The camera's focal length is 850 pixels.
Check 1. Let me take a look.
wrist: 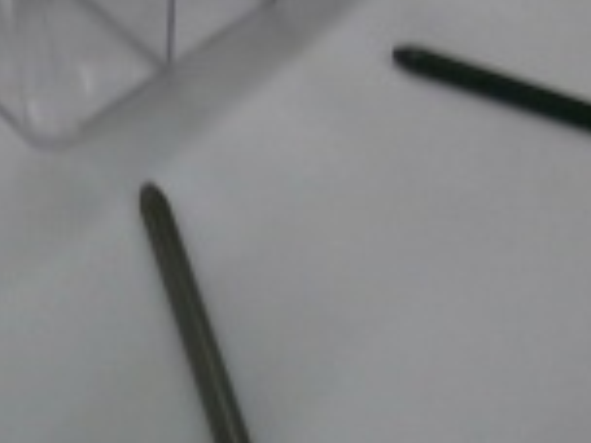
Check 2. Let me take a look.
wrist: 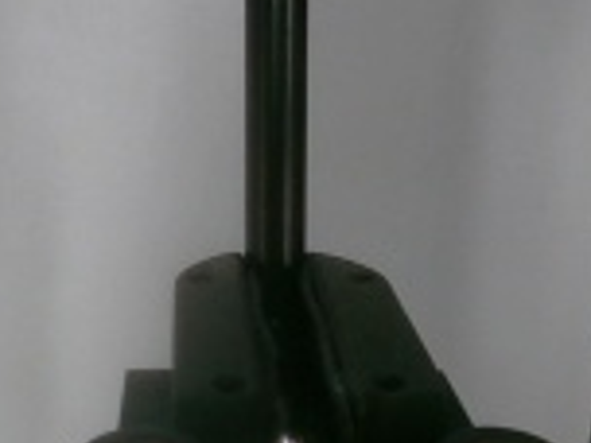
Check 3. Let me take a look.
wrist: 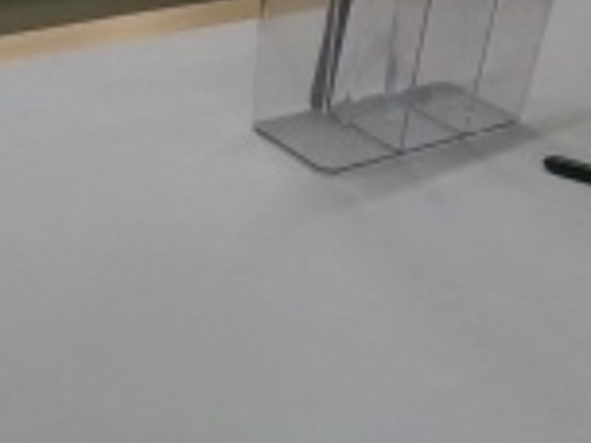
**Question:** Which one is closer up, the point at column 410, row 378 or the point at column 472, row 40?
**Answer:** the point at column 410, row 378

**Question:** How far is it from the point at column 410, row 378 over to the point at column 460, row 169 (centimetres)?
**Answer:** about 15.0 cm

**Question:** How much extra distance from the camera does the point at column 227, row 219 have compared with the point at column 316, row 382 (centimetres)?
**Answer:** about 7.6 cm

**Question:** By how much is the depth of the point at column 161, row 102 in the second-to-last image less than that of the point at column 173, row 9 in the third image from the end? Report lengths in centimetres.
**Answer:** 4.8 cm

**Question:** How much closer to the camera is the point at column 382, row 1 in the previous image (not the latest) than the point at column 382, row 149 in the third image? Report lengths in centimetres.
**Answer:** 19.9 cm

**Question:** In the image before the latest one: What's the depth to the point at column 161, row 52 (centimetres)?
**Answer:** about 16.5 cm

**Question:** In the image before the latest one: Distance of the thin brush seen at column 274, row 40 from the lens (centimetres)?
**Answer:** about 8.3 cm

